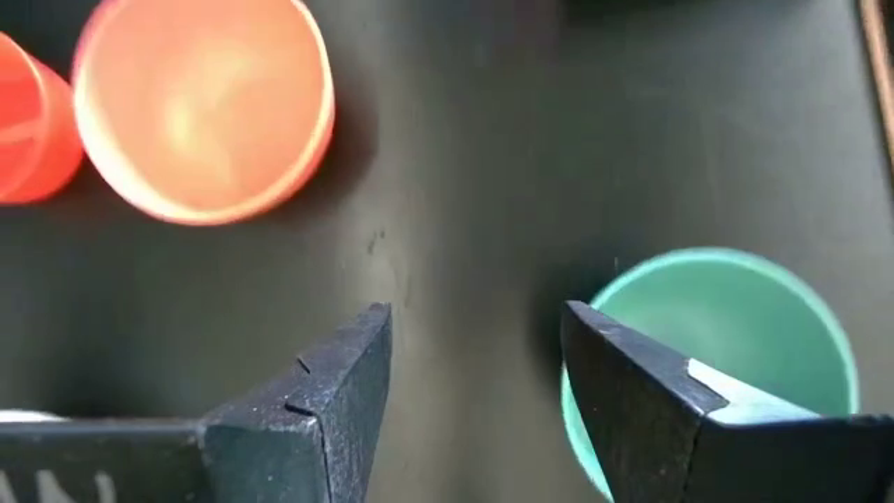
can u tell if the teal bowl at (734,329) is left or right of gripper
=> Easy: right.
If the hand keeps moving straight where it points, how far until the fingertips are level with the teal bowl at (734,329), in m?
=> It's 0.154 metres.
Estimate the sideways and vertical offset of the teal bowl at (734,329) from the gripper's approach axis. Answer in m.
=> Shift 0.170 metres right and 0.090 metres down.
